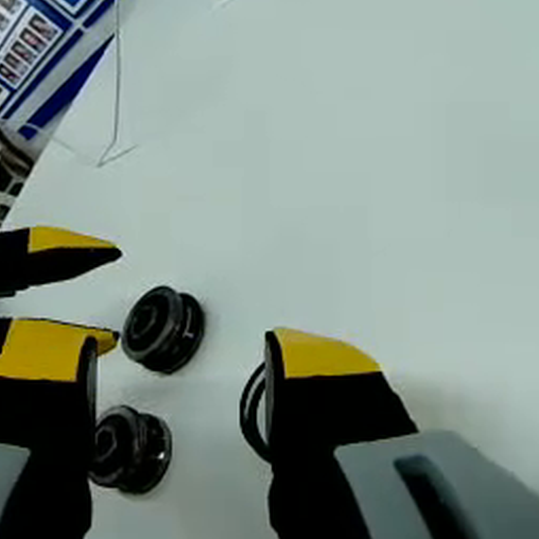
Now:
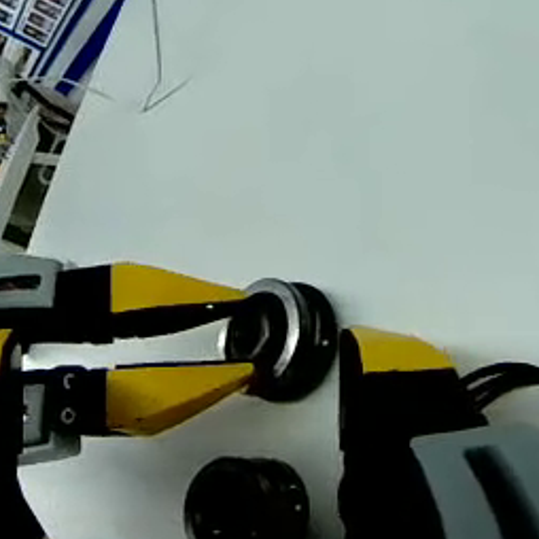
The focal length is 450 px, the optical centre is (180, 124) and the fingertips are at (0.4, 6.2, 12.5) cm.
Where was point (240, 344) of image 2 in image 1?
[136, 327]
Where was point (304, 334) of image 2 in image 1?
[176, 325]
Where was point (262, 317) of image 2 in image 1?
[153, 309]
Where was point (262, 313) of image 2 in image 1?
[154, 307]
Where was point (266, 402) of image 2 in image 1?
[148, 370]
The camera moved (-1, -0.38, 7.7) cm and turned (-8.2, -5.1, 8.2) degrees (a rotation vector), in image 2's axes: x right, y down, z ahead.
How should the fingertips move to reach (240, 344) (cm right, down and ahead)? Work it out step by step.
Match in image 1: (136, 327)
Lens distortion: significant, but it mostly cancels in the depth
Without the rotation = (136, 327) rotated by (8.2, 5.1, -8.2) degrees = (201, 255)
Shift in y = 255 - 344 = -89 px
Pixels from centre = 255 - 124 = 131 px
Depth = (focal length × move down - pixels from centre × move ahead) / shift = (450 × (-0.38) - 131 × 7.7) / (-89) = (-171 - 1008.7) / (-89) = -1179.7 / (-89) = 13.3 cm
Right of the camera ≈ 2.0 cm
Down from the camera ≈ 7.2 cm
From the fingertips = (right, down, depth) - fingertips = (2.0, 7.2, 13.3) - (0.4, 6.2, 12.5) = (1.6, 1.0, 0.8) cm
Would the fingertips close on that exact spot? maybe
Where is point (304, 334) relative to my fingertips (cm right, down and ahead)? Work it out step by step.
Match in image 1: (176, 325)
Lens distortion: significant, but it mostly cancels in the depth
Without the rotation = (176, 325) rotated by (8.2, 5.1, -8.2) degrees = (238, 249)
Shift in y = 249 - 334 = -85 px
Pixels from centre = 249 - 124 = 125 px
Depth = (focal length × move down - pixels from centre × move ahead) / shift = (450 × (-0.38) - 125 × 7.7) / (-85) = (-171 - 962.5) / (-85) = -1133.5 / (-85) = 13.3 cm
Right of the camera ≈ 4.1 cm
Down from the camera ≈ 6.9 cm
From the fingertips = (right, down, depth) - fingertips = (4.1, 6.9, 13.3) - (0.4, 6.2, 12.5) = (3.7, 0.7, 0.8) cm
Would the fingertips close on that exact spot? maybe
